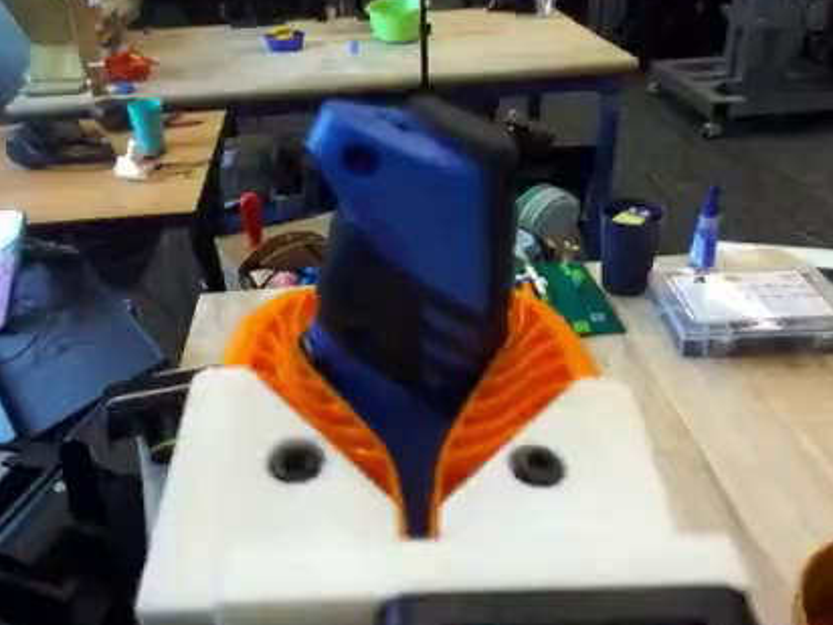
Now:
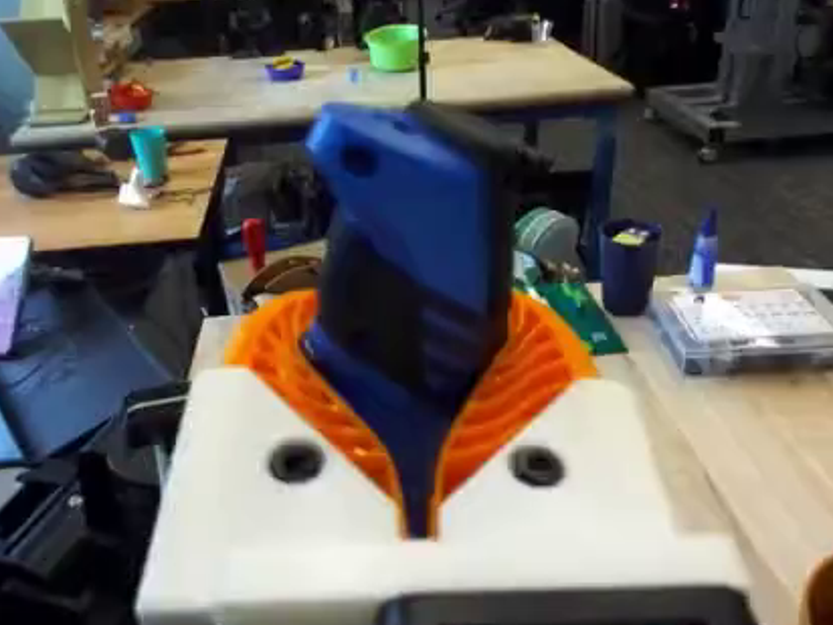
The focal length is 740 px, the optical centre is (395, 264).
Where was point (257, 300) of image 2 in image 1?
[254, 276]
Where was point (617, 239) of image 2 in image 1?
[618, 219]
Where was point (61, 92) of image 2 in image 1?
[58, 60]
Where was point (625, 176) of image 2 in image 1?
[628, 151]
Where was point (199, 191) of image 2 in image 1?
[196, 163]
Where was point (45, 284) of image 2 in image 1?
[39, 259]
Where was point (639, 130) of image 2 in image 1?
[643, 103]
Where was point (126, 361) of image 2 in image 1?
[120, 337]
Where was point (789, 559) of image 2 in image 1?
[784, 543]
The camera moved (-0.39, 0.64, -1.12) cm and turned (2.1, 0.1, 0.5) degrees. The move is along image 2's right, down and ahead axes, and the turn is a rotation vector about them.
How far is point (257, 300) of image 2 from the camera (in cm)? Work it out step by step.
In image 1: (254, 276)
Lens distortion: small
Without the rotation = (254, 276) rotated by (-2.1, -0.1, -0.5) degrees = (253, 304)
Disparity in x = 253 - 257 = -4 px, too small to triangulate
Estimated depth ≈ 114.2 cm
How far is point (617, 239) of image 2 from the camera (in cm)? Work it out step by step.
In image 1: (618, 219)
Lens distortion: small
Without the rotation = (618, 219) rotated by (-2.1, -0.1, -0.5) degrees = (616, 244)
Disparity in y = 244 - 239 = 5 px, too small to triangulate
Estimated depth ≈ 88.6 cm
